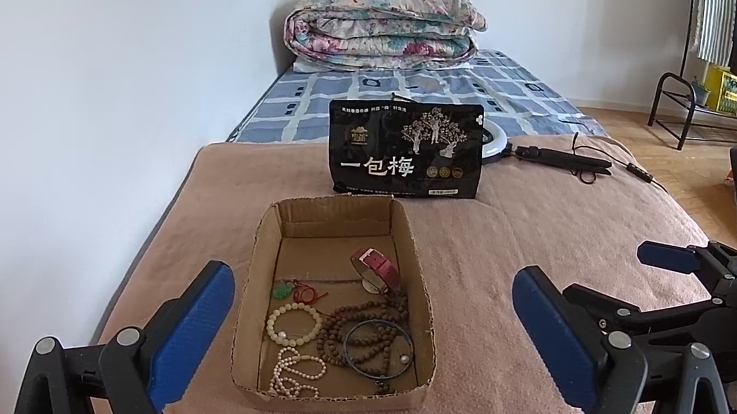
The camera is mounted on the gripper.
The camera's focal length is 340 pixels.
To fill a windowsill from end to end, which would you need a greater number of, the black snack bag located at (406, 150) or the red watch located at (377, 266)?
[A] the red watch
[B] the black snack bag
A
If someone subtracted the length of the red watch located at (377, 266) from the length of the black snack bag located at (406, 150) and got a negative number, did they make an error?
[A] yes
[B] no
A
